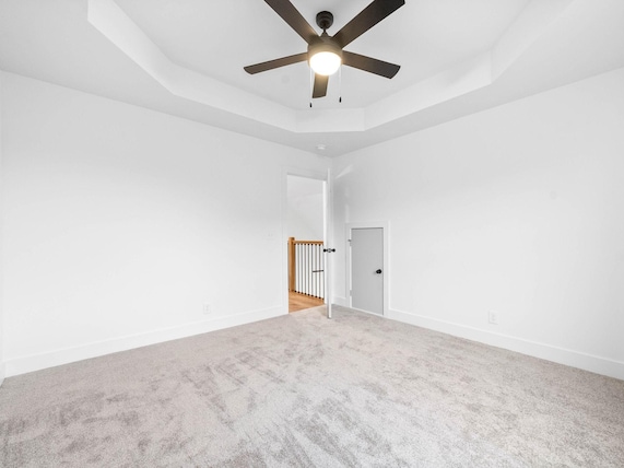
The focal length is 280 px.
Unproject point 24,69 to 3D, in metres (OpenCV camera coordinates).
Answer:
(-2.25, -1.30, 2.33)

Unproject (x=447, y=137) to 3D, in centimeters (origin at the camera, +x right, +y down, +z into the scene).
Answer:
(157, -112, 320)

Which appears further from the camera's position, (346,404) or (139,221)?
(139,221)

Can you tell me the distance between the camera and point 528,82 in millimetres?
2319

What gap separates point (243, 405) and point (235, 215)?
7.44ft

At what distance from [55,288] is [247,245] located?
1856 mm

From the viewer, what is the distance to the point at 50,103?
2.52 m

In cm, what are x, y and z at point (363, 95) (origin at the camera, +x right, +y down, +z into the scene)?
(58, -155, 314)

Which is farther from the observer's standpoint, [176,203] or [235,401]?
[176,203]

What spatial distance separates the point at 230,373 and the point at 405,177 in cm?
296

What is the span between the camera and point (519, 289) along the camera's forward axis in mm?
2639

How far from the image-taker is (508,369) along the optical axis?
231cm

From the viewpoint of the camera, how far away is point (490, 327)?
2.84 metres

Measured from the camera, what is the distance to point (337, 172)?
4.62 m

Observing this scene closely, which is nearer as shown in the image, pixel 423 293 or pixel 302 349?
pixel 302 349

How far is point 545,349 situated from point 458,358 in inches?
30.4

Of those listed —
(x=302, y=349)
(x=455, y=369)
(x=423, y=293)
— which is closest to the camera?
(x=455, y=369)

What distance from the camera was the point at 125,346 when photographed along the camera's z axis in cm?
285

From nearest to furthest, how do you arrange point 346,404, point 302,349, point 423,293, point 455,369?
point 346,404 → point 455,369 → point 302,349 → point 423,293

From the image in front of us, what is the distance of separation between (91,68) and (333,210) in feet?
10.8

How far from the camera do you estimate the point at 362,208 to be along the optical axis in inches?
166

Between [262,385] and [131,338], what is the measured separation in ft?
5.25

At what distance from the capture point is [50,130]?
252cm
